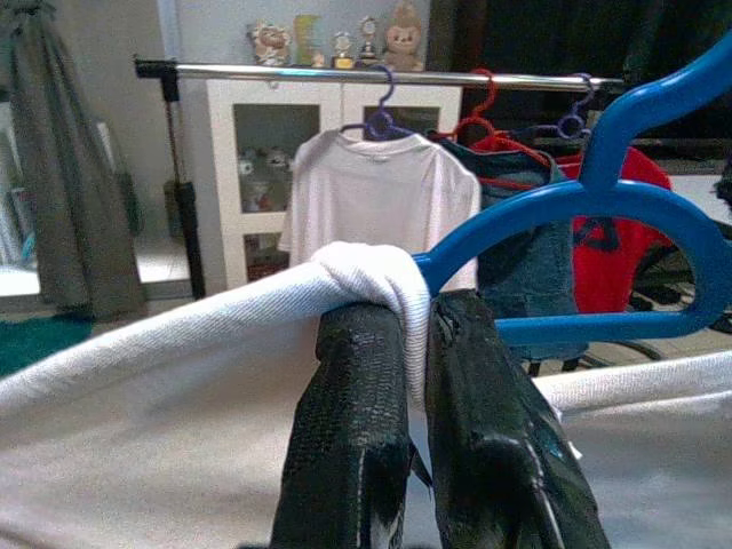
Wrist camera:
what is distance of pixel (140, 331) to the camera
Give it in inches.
~3.8 in
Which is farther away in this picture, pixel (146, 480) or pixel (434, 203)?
Pixel (434, 203)
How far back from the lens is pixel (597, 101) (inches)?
~31.2 in
